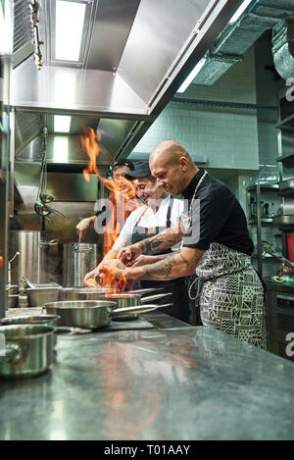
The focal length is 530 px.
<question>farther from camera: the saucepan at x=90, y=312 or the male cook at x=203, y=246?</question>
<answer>In terms of distance to the camera, between the saucepan at x=90, y=312 and the male cook at x=203, y=246 the larger belongs to the male cook.</answer>
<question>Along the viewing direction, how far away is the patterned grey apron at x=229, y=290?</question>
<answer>Along the camera's viewing axis, the patterned grey apron at x=229, y=290 is 2.33 m out.</answer>
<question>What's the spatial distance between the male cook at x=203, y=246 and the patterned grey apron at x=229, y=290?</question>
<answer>Straight-line distance, the male cook at x=203, y=246 to the patterned grey apron at x=229, y=290: 0.24 m.</answer>
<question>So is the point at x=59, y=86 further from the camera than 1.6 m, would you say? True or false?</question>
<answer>True</answer>
